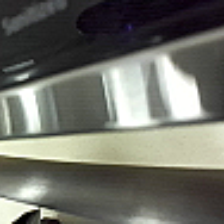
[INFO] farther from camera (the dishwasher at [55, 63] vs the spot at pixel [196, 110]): dishwasher at [55, 63]
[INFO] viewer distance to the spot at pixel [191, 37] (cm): 9
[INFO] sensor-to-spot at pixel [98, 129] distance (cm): 11
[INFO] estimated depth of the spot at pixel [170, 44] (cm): 9
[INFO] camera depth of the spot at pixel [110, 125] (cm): 11
